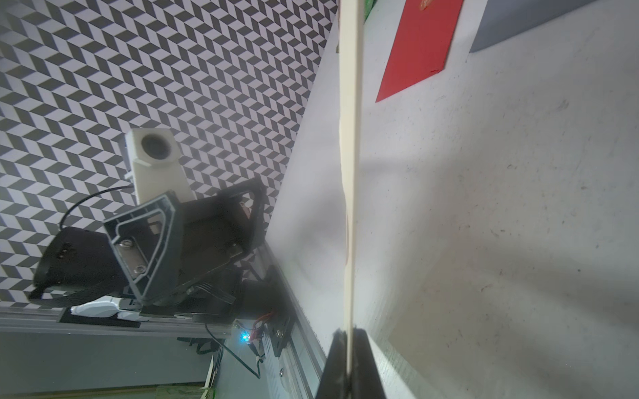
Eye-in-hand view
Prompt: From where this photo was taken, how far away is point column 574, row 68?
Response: 11.4 centimetres

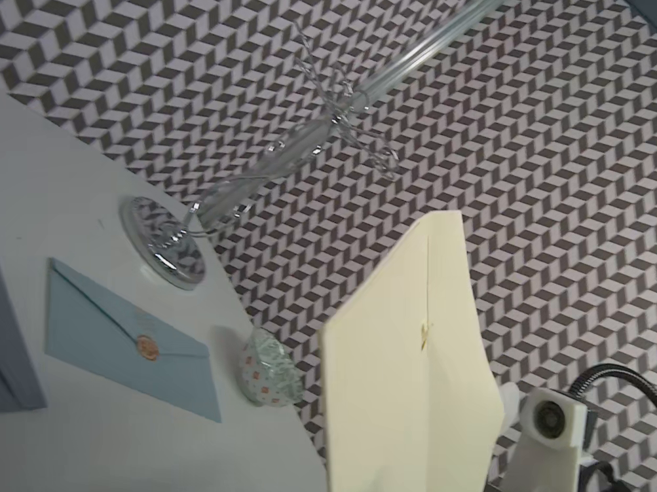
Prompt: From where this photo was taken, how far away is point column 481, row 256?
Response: 79.4 centimetres

